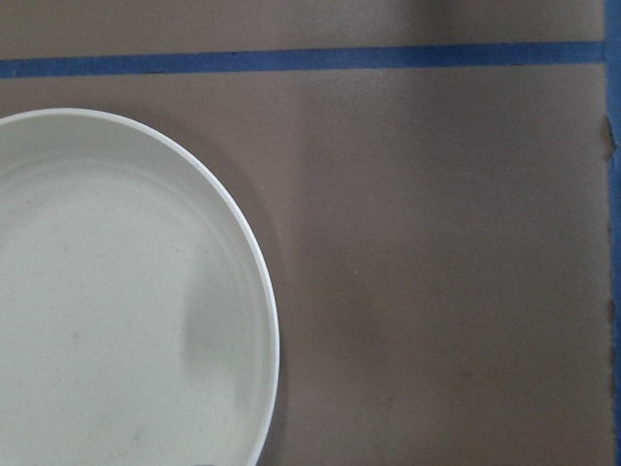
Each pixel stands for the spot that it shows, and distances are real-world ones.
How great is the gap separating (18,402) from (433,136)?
9.00 inches

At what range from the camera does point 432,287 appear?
0.196 metres

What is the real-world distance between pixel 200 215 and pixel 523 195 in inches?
5.62

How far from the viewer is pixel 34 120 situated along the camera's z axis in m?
0.200

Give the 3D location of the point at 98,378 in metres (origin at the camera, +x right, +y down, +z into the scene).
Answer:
(-0.099, 0.068, 0.207)

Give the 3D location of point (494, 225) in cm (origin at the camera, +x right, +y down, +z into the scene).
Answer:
(7.9, -0.3, 19.5)

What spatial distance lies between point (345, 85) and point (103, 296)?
15.0 cm

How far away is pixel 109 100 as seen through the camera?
8.76 inches

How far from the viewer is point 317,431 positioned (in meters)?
0.197

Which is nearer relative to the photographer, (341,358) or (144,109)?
(341,358)

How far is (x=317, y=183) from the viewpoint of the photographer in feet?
0.677

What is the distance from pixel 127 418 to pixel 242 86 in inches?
6.41

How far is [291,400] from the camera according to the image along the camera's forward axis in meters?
0.200

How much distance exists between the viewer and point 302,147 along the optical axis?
20.9cm

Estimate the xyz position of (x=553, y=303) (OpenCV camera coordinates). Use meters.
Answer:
(0.102, 0.030, 0.189)

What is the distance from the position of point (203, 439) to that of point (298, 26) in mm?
194

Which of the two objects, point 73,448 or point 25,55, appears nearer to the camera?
point 73,448

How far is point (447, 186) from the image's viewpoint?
199 millimetres

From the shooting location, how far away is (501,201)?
19.5cm

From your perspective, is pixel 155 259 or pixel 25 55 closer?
pixel 155 259

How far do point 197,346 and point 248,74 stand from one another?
5.08 inches
